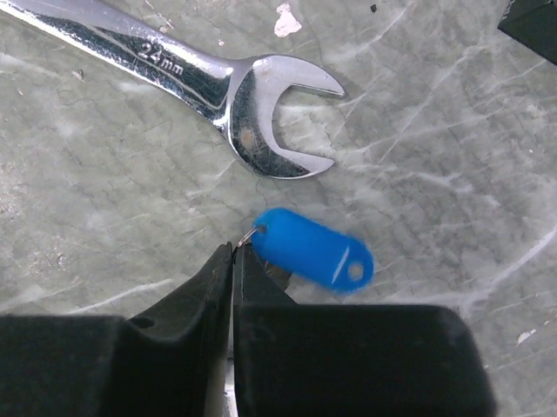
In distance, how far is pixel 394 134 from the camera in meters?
0.163

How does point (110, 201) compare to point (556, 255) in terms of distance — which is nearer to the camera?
point (110, 201)

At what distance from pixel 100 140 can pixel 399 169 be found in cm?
12.3

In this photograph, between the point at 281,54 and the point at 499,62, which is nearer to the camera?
the point at 281,54

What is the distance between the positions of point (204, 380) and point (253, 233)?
0.088 metres

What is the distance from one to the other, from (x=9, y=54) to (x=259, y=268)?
120mm

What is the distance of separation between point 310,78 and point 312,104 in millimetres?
11

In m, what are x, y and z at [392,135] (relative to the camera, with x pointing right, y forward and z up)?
(0.048, 0.163, 0.031)

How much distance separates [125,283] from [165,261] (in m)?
0.018

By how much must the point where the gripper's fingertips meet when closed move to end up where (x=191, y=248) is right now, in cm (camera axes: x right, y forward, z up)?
(-1.9, 0.2, 0.2)

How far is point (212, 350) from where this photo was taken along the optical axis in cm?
7.8

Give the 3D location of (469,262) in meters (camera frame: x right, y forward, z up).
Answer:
(0.086, 0.177, -0.025)

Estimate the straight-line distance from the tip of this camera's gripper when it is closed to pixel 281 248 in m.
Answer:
0.018

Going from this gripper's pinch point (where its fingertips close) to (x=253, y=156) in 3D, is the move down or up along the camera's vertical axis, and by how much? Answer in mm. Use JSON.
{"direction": "up", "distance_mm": 38}

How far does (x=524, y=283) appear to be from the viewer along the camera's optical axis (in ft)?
0.606

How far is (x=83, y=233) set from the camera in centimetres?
14.2

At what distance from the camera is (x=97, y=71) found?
0.137m

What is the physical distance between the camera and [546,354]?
19.2 cm

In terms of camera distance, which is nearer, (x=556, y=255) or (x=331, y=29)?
(x=331, y=29)

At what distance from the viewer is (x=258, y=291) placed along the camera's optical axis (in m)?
0.093

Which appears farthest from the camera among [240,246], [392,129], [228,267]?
[392,129]

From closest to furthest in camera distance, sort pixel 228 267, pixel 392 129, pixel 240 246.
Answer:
1. pixel 228 267
2. pixel 240 246
3. pixel 392 129

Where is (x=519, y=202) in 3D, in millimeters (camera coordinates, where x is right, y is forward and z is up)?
(109, 179, 3)

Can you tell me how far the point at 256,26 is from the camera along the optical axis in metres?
0.147

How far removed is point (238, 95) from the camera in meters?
0.142

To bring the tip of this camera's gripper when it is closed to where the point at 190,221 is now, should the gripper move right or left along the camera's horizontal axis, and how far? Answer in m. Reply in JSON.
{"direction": "left", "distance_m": 0.019}

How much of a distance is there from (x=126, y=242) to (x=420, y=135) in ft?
0.428
